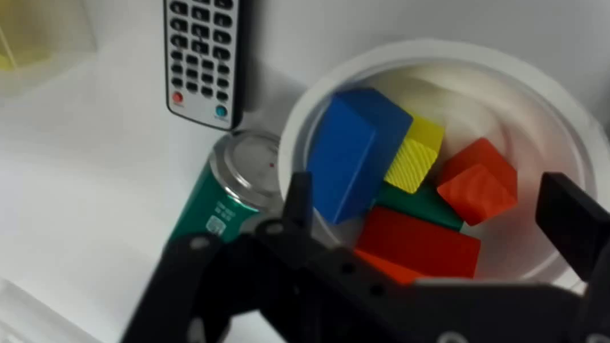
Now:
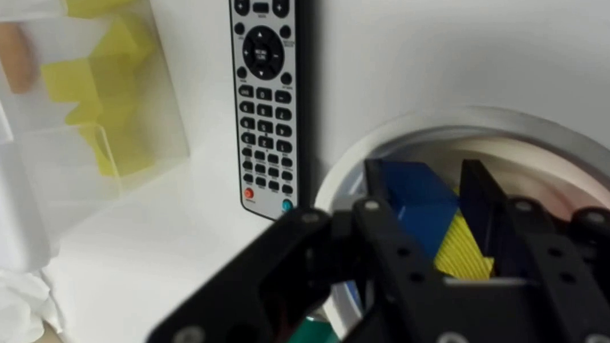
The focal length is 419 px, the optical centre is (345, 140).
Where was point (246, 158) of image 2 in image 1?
[176, 62]
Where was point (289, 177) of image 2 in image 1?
[224, 84]
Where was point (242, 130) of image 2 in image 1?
[171, 32]
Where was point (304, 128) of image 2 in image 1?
[244, 34]
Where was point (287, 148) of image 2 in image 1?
[225, 56]
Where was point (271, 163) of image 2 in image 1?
[205, 69]
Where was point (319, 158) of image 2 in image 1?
[254, 67]
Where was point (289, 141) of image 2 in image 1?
[227, 49]
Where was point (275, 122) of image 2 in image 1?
[212, 27]
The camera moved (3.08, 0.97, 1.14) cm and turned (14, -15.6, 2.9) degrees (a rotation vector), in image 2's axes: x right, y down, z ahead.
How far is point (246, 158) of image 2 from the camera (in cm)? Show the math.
Same point in image 1: (176, 62)
Lens distortion: small
Without the rotation = (176, 62) rotated by (-14, 15.6, -2.9) degrees = (299, 173)
Shift in x = 299 − 246 = 53 px
Pixels from centre = 299 − 345 = -46 px
Depth = (focal length × move right − pixels from centre × move ahead) / shift = (419 × 3.08 − (-46) × 1.14) / 53 = (1290.52 − (-52.44)) / 53 = 1342.96 / 53 = 25.3 cm
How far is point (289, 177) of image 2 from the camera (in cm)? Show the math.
Same point in image 1: (224, 84)
Lens distortion: small
Without the rotation = (224, 84) rotated by (-14, 15.6, -2.9) degrees = (342, 191)
Shift in x = 342 − 289 = 53 px
Pixels from centre = 342 − 345 = -3 px
Depth = (focal length × move right − pixels from centre × move ahead) / shift = (419 × 3.08 − (-3) × 1.14) / 53 = (1290.52 − (-3.42)) / 53 = 1293.94 / 53 = 24.4 cm
